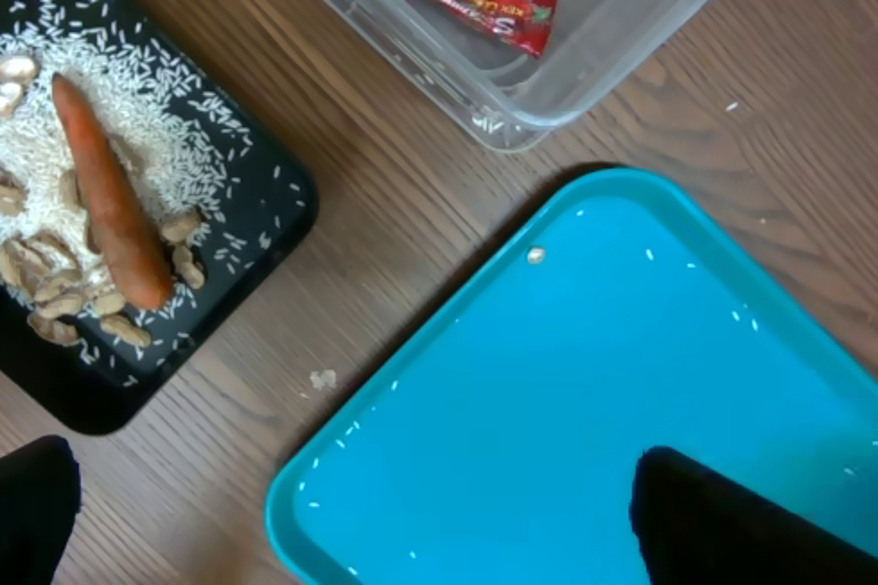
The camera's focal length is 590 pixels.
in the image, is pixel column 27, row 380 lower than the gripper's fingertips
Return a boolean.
false
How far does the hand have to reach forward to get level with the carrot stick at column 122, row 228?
20.6 cm
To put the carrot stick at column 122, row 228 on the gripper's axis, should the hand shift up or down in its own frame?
down
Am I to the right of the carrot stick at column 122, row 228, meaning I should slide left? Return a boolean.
true
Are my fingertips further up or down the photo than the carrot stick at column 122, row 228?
down
